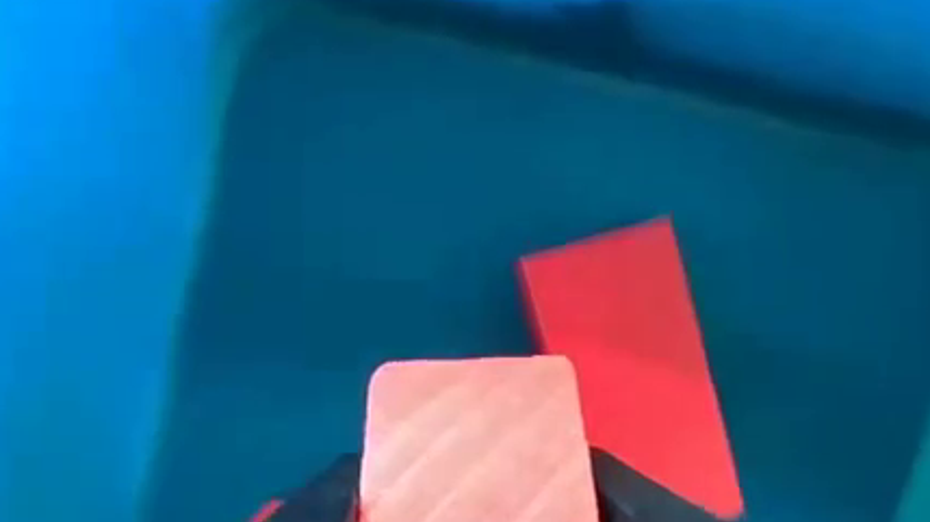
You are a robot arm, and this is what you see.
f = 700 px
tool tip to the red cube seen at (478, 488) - 2.3 centimeters
